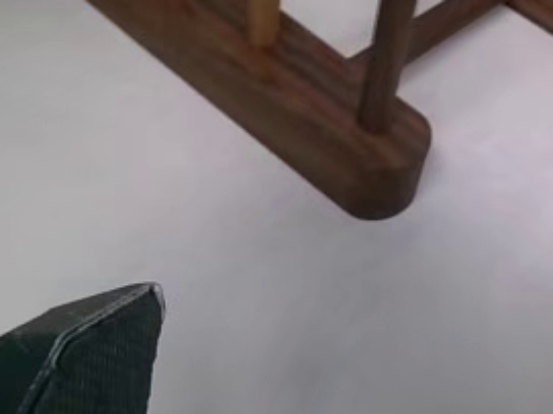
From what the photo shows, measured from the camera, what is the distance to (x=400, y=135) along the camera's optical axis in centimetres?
18.6

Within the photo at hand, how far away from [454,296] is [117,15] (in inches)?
4.70

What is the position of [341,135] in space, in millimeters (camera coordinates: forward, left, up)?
(184, -15, 16)

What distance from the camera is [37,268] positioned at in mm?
178

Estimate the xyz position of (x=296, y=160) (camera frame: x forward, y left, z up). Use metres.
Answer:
(0.197, -0.005, 0.011)

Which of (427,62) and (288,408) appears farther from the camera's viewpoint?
(427,62)

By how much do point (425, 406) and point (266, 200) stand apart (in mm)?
63

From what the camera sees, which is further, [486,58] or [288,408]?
[486,58]

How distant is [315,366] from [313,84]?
68mm

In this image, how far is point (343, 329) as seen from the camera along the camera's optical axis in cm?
17.1

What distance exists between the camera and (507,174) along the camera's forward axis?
0.204 m

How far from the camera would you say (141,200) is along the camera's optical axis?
7.53 inches

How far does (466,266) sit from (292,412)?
0.182 ft

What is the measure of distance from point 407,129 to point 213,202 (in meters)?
0.048

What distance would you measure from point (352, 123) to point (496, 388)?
6.8 centimetres

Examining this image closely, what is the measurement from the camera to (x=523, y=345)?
17.0 centimetres

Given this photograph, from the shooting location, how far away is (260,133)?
203 mm

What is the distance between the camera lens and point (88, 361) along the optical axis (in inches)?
3.13

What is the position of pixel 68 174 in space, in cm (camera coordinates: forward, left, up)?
(19.5, 4.8, 0.7)

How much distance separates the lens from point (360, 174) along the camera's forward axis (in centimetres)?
18.2

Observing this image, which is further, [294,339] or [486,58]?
[486,58]
